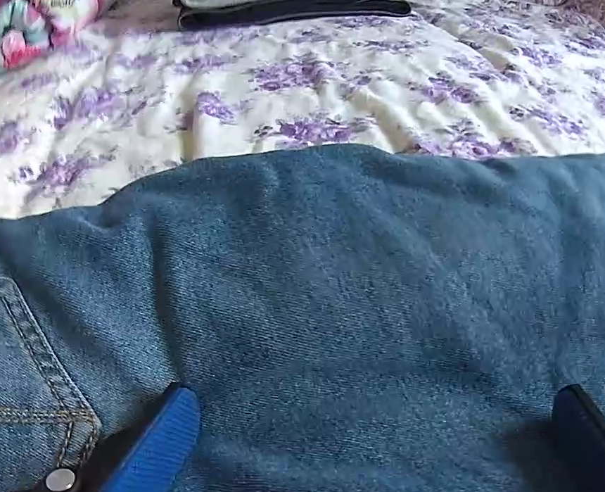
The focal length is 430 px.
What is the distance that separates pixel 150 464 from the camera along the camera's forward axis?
7.9 cm

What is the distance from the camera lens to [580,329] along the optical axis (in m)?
0.104

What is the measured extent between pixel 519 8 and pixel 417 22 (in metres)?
0.278

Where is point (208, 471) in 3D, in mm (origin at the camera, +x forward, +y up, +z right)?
(91, -52, -24)

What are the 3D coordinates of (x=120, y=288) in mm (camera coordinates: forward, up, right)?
(119, -12, -54)

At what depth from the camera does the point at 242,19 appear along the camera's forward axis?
424 millimetres

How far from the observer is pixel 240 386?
0.343 ft

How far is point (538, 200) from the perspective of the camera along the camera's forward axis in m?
0.130

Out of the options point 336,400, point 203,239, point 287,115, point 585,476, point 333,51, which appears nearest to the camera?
point 585,476

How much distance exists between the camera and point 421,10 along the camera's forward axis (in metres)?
0.489

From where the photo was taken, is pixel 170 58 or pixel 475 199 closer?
pixel 475 199

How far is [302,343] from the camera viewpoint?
109mm

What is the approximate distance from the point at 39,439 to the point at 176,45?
0.388 m

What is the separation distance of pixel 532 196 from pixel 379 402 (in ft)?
0.287

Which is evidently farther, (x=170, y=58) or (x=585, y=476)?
(x=170, y=58)

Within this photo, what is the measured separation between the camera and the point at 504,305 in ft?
0.360

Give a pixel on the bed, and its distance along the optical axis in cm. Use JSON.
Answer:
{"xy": [379, 91], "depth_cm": 27.2}

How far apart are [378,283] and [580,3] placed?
87.7 centimetres
